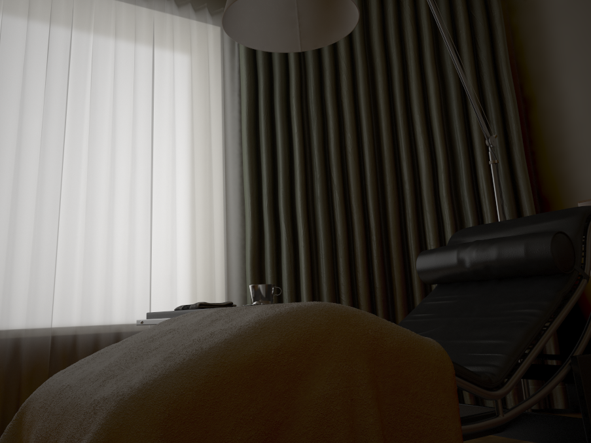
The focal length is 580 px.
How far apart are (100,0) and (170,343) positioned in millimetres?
2375

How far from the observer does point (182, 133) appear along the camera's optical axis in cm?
316

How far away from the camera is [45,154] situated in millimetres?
2699

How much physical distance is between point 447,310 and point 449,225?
1068 millimetres

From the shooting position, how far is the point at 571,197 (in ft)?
9.78

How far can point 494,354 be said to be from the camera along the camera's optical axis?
1608 millimetres

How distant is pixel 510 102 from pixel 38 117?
239 cm

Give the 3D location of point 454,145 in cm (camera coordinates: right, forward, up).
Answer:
(85, 307, 41)

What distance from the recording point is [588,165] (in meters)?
2.91

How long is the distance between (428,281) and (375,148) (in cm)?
119

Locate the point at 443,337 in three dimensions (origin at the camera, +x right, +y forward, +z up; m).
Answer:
(0.46, 1.85, -0.36)

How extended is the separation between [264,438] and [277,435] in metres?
0.03

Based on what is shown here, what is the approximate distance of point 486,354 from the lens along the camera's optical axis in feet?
5.34

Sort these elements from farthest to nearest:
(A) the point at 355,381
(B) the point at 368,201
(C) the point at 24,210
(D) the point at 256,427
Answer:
(B) the point at 368,201
(C) the point at 24,210
(A) the point at 355,381
(D) the point at 256,427

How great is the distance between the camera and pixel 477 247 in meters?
1.99

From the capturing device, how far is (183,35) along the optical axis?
10.7ft

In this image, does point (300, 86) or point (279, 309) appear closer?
point (279, 309)

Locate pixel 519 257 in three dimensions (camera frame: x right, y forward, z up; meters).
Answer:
(0.70, 1.85, -0.11)

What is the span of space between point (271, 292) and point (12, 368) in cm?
124

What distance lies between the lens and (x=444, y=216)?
3.03 meters

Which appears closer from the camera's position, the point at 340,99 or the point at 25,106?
the point at 25,106

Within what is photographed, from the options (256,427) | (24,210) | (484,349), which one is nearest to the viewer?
(256,427)
